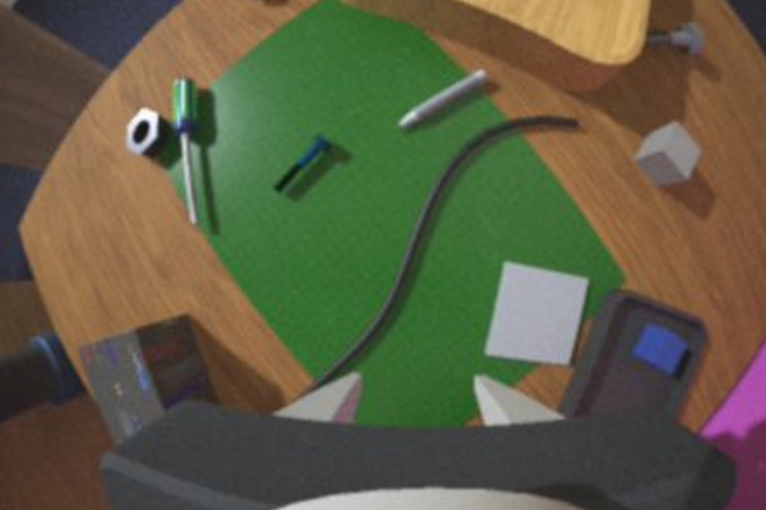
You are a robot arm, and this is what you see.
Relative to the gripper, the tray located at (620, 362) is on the right.
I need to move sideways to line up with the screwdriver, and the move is 0.192 meters left.
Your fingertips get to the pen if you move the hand 0.021 meters right, 0.175 meters up and 0.094 meters forward.
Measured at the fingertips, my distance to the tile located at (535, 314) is 0.135 meters.
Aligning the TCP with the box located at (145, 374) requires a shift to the left.
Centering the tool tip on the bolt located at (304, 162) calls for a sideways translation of 0.083 meters left.
